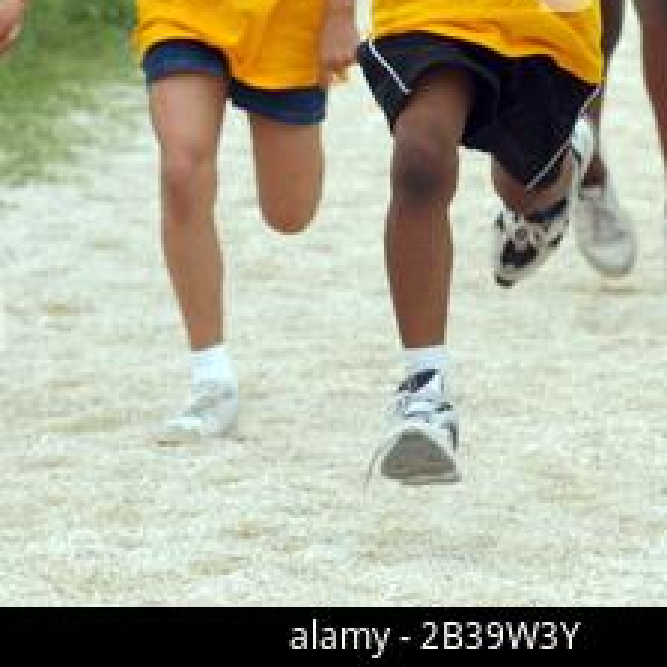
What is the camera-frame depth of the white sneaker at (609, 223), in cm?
1569.4
